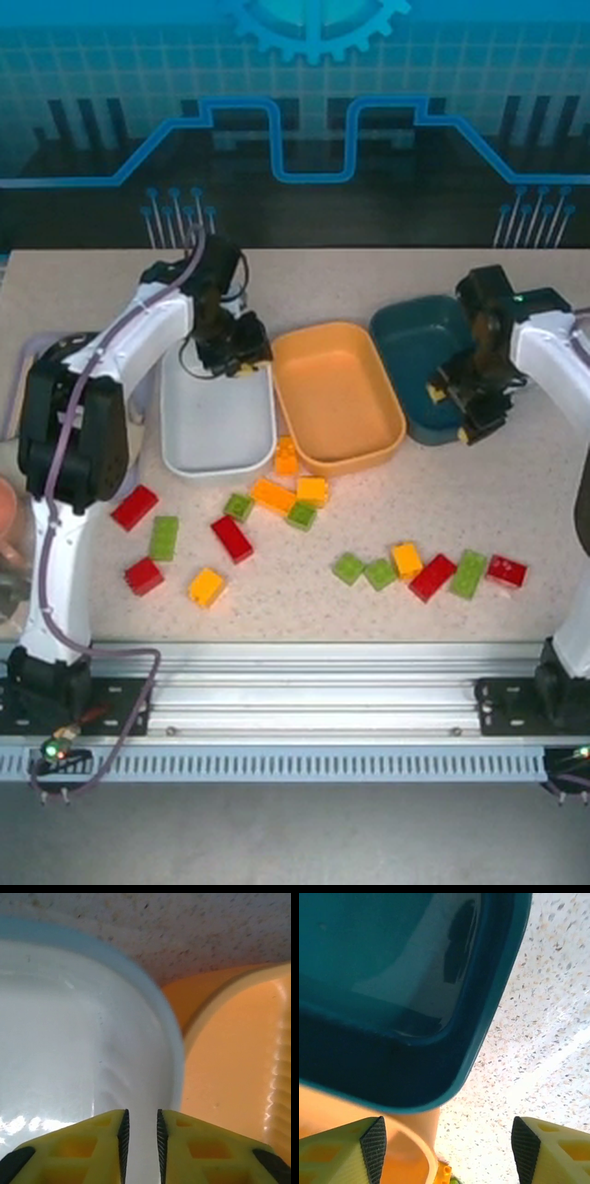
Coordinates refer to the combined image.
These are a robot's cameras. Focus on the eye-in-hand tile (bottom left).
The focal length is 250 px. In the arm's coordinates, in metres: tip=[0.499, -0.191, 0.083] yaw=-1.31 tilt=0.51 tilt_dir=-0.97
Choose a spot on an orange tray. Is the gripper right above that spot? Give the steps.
Orange tray: pixel (242, 1069)
Where the gripper would land: (95, 1062)
Error right in the picture: about 0.125 m
Error up in the picture: about -0.033 m
Picture right, in the arm's axes = (cos(yaw), sin(yaw)) = (cos(-1.31), sin(-1.31)) = (0.258, -0.966)
Picture up, in the arm's axes = (-sin(yaw), cos(yaw)) = (0.966, 0.258)
Move = error right * picture right + error up * picture up = 0.125 * (0.258, -0.966) + (-0.033) * (0.966, 0.258) = (0.000, -0.129) m
New position = tip + move = (0.499, -0.191) + (0.000, -0.129) = (0.499, -0.320) m
Distance to move = sqrt(0.000^2 + (-0.129)^2) = 0.129 m
Lined up (within 0.02 m)? 0.129 >= 0.02, so no
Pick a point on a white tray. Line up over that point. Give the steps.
White tray: pixel (31, 1037)
Where the gripper would land: (95, 1062)
Error right in the picture: about -0.032 m
Error up in the picture: about 0.020 m
Picture right, in the arm's axes = (cos(yaw), sin(yaw)) = (cos(-1.31), sin(-1.31)) = (0.258, -0.966)
Picture up, in the arm's axes = (-sin(yaw), cos(yaw)) = (0.966, 0.258)
Move = error right * picture right + error up * picture up = -0.032 * (0.258, -0.966) + 0.020 * (0.966, 0.258) = (0.011, 0.036) m
New position = tip + move = (0.499, -0.191) + (0.011, 0.036) = (0.510, -0.155) m
Distance to move = sqrt(0.011^2 + 0.036^2) = 0.038 m
Lined up already (within 0.02 m)? 0.038 >= 0.02, so no
